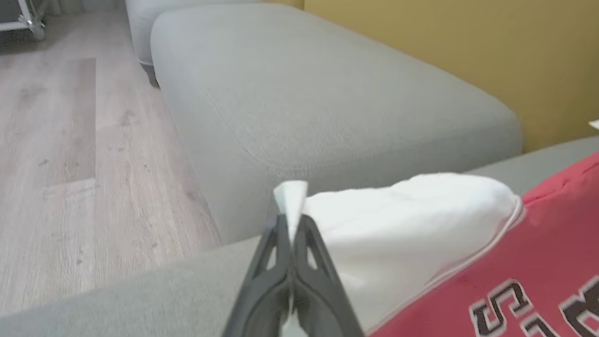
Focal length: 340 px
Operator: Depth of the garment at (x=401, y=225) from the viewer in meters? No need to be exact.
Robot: 0.15 m
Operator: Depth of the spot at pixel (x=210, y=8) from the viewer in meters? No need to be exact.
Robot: 1.19 m
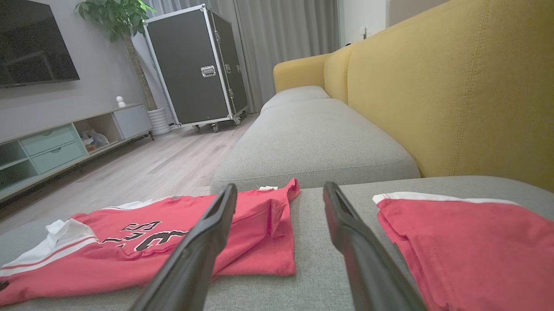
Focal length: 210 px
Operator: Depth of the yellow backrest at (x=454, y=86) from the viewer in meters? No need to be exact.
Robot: 0.42 m
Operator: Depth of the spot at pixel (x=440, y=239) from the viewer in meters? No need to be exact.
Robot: 0.18 m
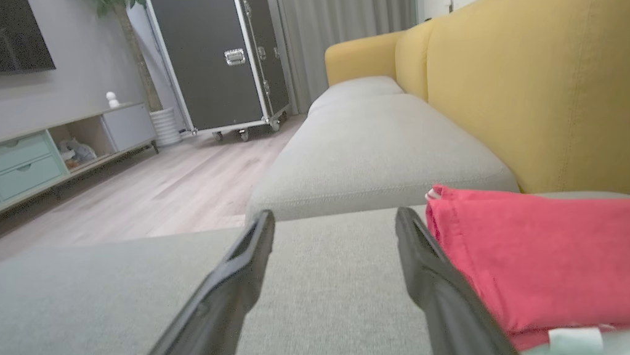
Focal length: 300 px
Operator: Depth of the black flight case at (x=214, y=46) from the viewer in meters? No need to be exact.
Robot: 2.50 m
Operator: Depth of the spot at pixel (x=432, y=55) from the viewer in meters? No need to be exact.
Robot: 1.33 m
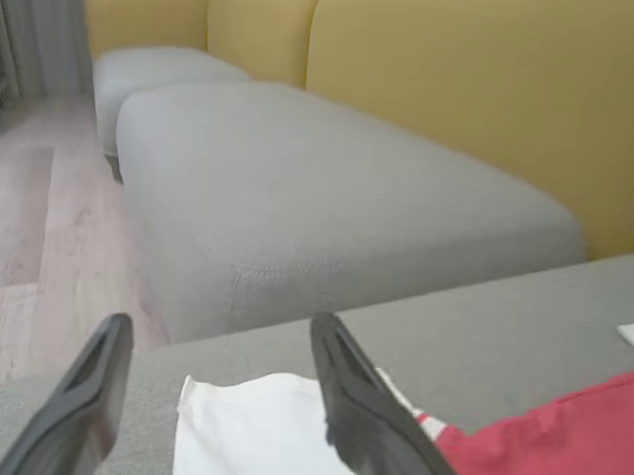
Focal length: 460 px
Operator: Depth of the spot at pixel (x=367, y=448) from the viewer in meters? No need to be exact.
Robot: 0.07 m
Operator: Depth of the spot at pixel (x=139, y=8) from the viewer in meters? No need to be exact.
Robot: 2.31 m
